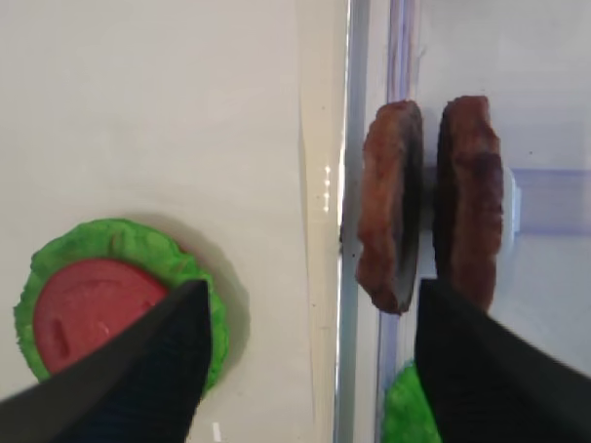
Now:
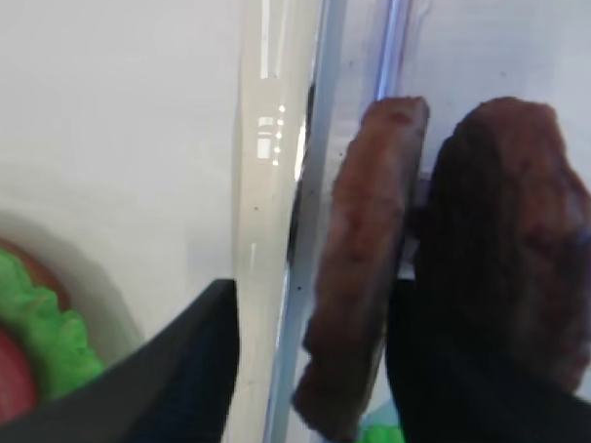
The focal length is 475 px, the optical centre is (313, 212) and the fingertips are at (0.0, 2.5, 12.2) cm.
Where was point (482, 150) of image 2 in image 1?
[446, 128]
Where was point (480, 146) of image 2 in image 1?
[445, 126]
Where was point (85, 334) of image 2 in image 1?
[212, 286]
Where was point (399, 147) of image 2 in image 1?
[398, 120]
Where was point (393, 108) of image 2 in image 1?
[395, 104]
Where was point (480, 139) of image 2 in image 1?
[445, 122]
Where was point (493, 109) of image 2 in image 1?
[453, 103]
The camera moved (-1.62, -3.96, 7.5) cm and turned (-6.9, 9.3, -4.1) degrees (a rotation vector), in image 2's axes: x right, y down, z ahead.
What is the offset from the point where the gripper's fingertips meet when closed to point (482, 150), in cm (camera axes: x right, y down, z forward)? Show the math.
Match in image 1: (446, 128)
Lens distortion: small
Without the rotation = (446, 128) rotated by (6.9, -9.3, 4.1) degrees = (376, 78)
Parallax in x = 376 − 482 = -106 px
Pixels from centre = 376 − 313 = 63 px
Depth = (focal length × move right − pixels from centre × move ahead) / parallax = (475 × (-1.62) − 63 × 7.5) / (-106) = (-769.5 − 472.5) / (-106) = -1242 / (-106) = 11.7 cm
Right of the camera = (x − centre x) × depth / focal length = (482 − 313) × 11.7 / 475 = 4.2 cm
Down from the camera = (y − centre y) × depth / focal length = (150 − 212) × 11.7 / 475 = -1.5 cm
From the fingertips = (right, down, depth) − fingertips = (4.2, -1.5, 11.7) − (0.0, 2.5, 12.2) = (4.2, -4.0, -0.5) cm
Between the fingers? no
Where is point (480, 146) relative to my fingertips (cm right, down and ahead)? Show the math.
Match in image 1: (445, 126)
Lens distortion: small
Without the rotation = (445, 126) rotated by (6.9, -9.3, 4.1) degrees = (375, 76)
Parallax in x = 375 − 480 = -105 px
Pixels from centre = 375 − 313 = 62 px
Depth = (focal length × move right − pixels from centre × move ahead) / parallax = (475 × (-1.62) − 62 × 7.5) / (-105) = (-769.5 − 465) / (-105) = -1234.5 / (-105) = 11.8 cm
Right of the camera = (x − centre x) × depth / focal length = (480 − 313) × 11.8 / 475 = 4.1 cm
Down from the camera = (y − centre y) × depth / focal length = (146 − 212) × 11.8 / 475 = -1.6 cm
From the fingertips = (right, down, depth) − fingertips = (4.1, -1.6, 11.8) − (0.0, 2.5, 12.2) = (4.1, -4.1, -0.4) cm
Between the fingers? no
